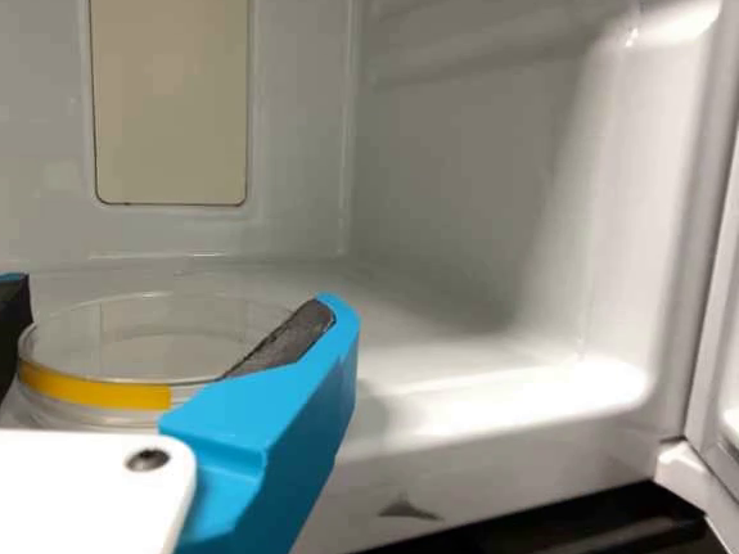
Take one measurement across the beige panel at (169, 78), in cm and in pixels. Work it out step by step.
Real size ≈ 7.6 cm
Opposite edges: (93, 78), (248, 78)
Size in pixels = 248 − 93 = 155 px
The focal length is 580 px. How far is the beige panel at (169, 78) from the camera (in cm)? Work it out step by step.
Distance from the camera = focal length × real size ÷ size in pixels = 580 × 7.6 ÷ 155 = 28.4 cm
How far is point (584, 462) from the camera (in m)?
0.154
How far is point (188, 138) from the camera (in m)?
0.299
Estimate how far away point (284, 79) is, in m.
0.314
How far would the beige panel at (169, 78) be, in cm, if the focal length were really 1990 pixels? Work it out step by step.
Distance from the camera = focal length × real size ÷ size in pixels = 1990 × 7.6 ÷ 155 = 97.6 cm
